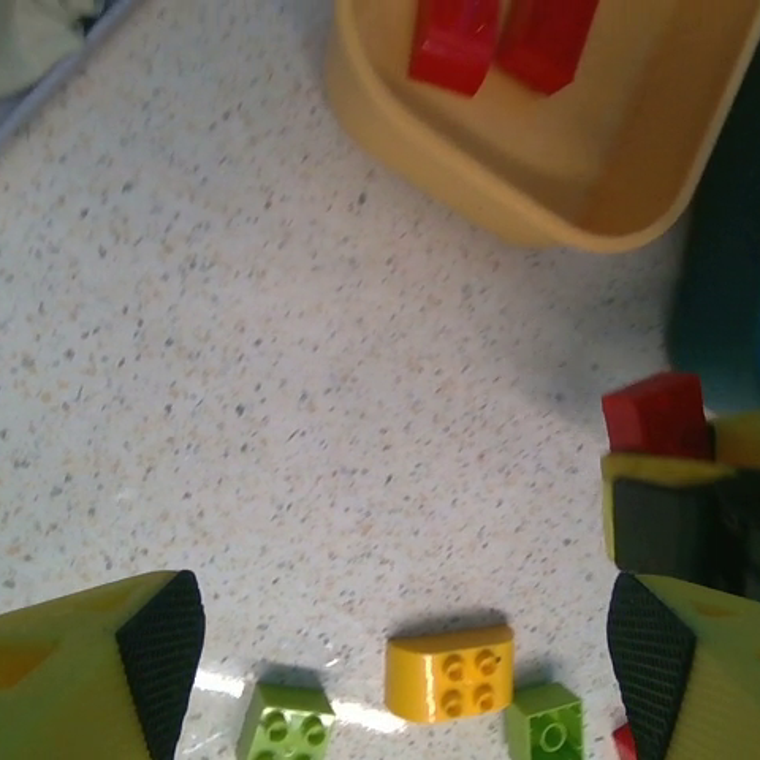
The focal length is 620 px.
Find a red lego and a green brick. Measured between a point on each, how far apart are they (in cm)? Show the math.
Red lego: at (656, 418), depth: about 22.2 cm
Green brick: at (290, 721), depth: about 24.6 cm
Difference across the image: about 18.4 cm
Depth difference = 24.6 - 22.2 = 2.4 cm
Total distance = sqrt(difference across the image^2 + depth difference^2) = sqrt(18.4^2 + 2.4^2) = 18.6 cm
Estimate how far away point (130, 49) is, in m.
0.235
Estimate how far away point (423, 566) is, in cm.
28.5
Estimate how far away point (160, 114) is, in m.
0.239
